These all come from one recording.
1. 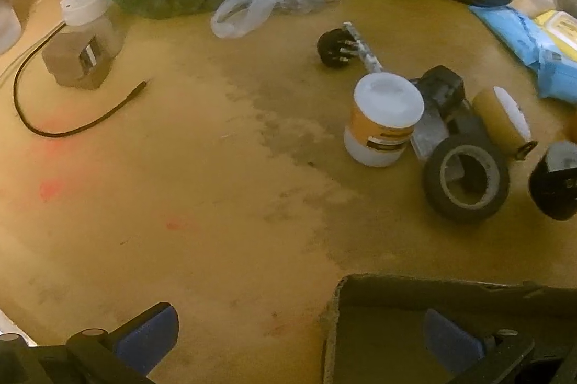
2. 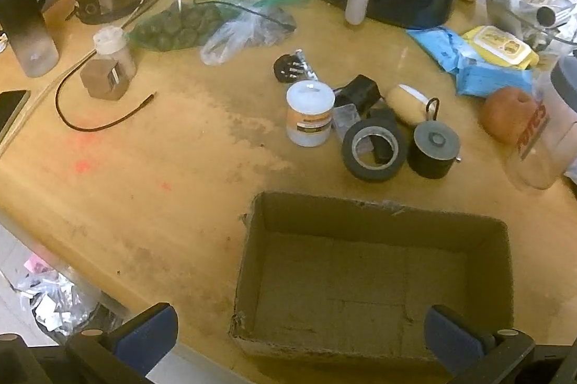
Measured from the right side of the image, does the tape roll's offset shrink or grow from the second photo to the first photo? shrink
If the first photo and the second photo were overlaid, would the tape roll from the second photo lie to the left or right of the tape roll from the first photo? left
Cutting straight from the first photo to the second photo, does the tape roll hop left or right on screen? left
